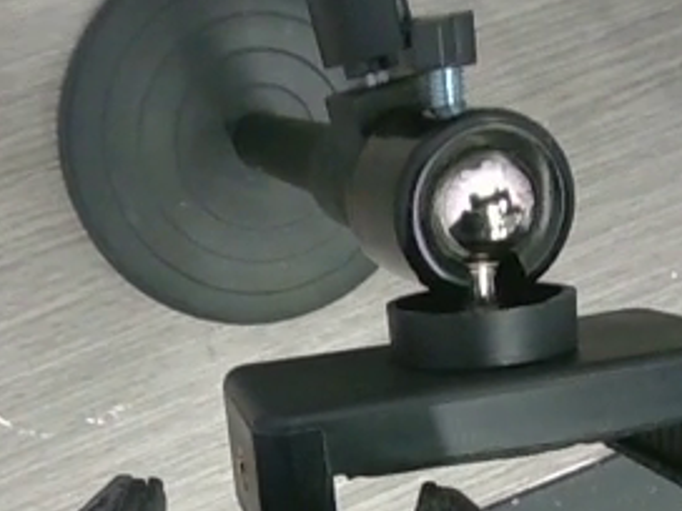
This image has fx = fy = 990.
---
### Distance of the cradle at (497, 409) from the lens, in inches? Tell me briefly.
5.0 inches or so.

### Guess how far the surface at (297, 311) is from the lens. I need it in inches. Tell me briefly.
About 12.3 inches from the camera.

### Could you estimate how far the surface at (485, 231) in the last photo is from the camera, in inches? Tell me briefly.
Around 5.4 inches.

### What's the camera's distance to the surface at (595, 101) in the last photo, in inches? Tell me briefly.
Looks like 13.2 inches.

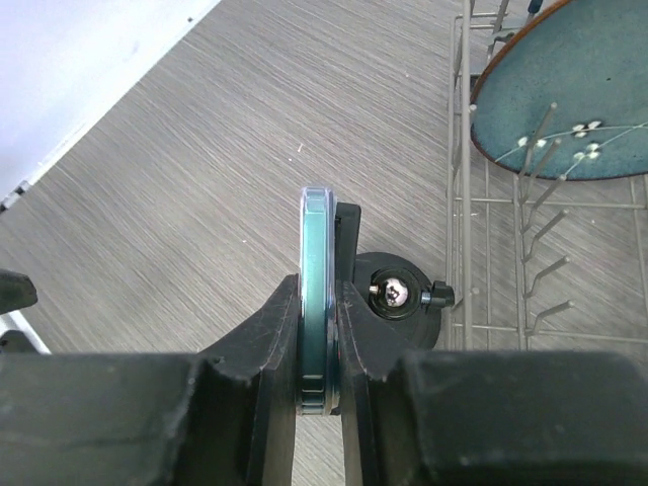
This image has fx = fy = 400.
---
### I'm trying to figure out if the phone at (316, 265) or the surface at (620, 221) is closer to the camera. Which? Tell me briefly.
Looks like the phone at (316, 265).

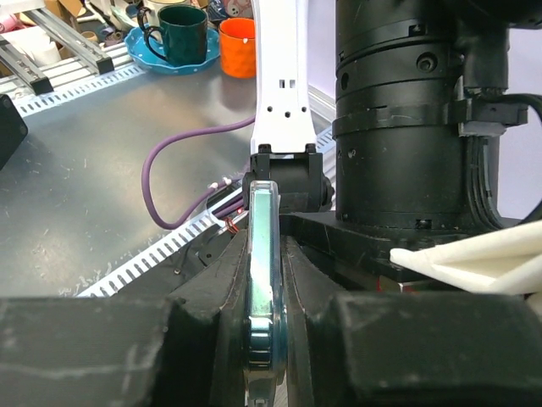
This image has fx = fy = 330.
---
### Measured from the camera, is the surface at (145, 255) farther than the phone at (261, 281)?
Yes.

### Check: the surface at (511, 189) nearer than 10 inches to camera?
No.

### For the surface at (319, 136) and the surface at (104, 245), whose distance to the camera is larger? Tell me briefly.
Probably the surface at (319, 136).

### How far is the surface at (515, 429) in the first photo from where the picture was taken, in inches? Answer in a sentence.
The surface at (515, 429) in the first photo sits about 5.1 inches away.

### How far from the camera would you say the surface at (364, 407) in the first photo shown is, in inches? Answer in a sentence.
It's roughly 5.0 inches from the lens.

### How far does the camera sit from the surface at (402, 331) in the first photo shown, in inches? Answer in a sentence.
I'd estimate 5.5 inches.

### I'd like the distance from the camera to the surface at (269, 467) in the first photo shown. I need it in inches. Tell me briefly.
Close to 4.9 inches.

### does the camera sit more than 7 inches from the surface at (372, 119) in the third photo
No.

